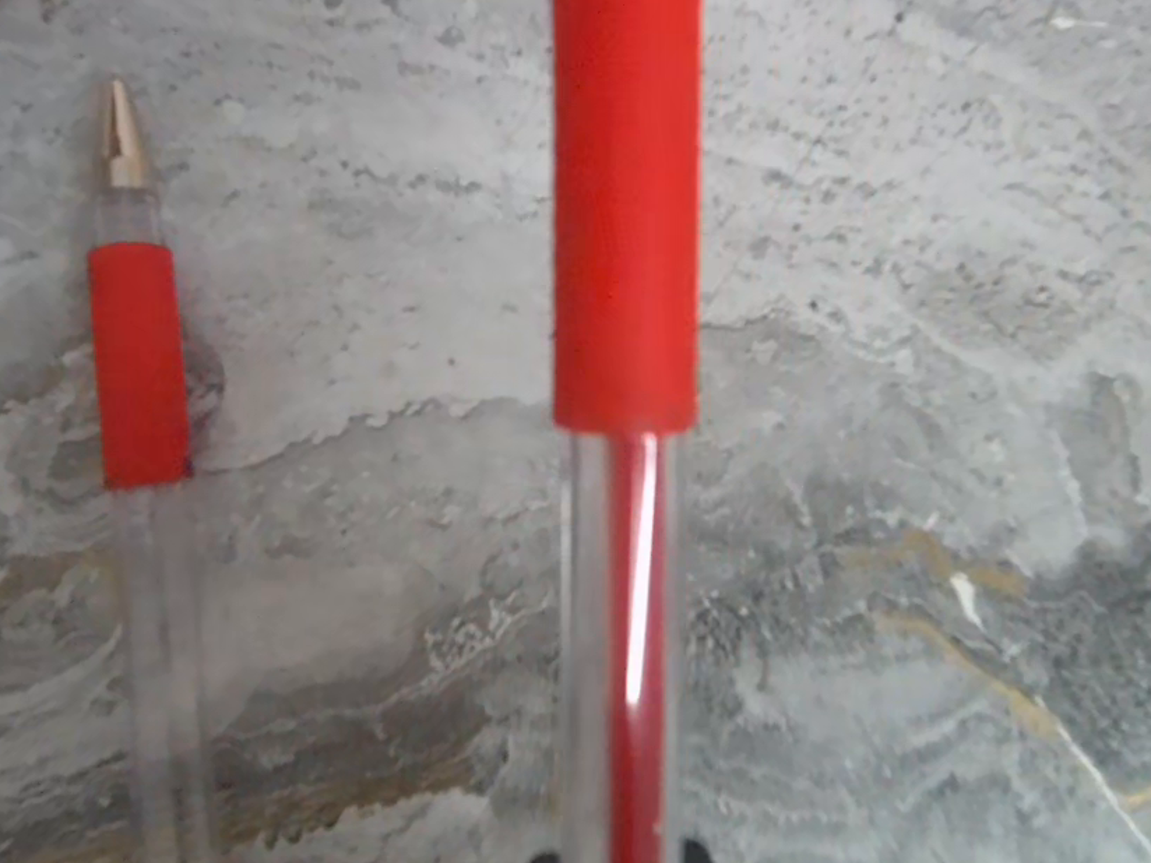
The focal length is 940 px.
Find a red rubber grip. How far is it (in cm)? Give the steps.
Pixel: (133, 268)
Opposite edges: (129, 243), (151, 485)
Apparent size = √((151 - 129)² + (485 - 243)²) = 243 px
Physical size ≈ 2.9 cm
Distance = focal length × physical size / apparent size = 940 × 2.9 / 243 = 11.2 cm
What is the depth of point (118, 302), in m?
0.119
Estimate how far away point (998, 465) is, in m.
0.139
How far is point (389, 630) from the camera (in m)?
0.126
